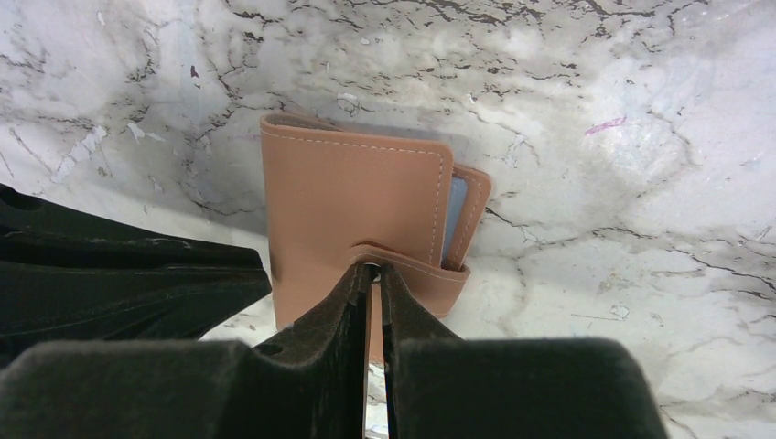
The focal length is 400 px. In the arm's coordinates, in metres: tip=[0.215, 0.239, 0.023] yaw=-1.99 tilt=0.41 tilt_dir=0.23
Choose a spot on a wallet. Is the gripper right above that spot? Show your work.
Wallet: pixel (375, 201)
Where the gripper would land: (389, 243)
Offset right in the picture ≈ -0.001 m
Offset up in the picture ≈ 0.028 m
Picture right, in the arm's axes = (cos(yaw), sin(yaw)) = (cos(-1.99), sin(-1.99)) = (-0.407, -0.913)
Picture up, in the arm's axes = (-sin(yaw), cos(yaw)) = (0.913, -0.407)
Move = offset right × picture right + offset up × picture up = -0.001 × (-0.407, -0.913) + 0.028 × (0.913, -0.407) = (0.026, -0.010) m
Goal = tip + move = (0.215, 0.239) + (0.026, -0.010) = (0.241, 0.229) m
Length of the move = √(0.026² + (-0.010)²) = 0.028 m
Lined up (within 0.02 m)? 0.028 ≥ 0.02, so no
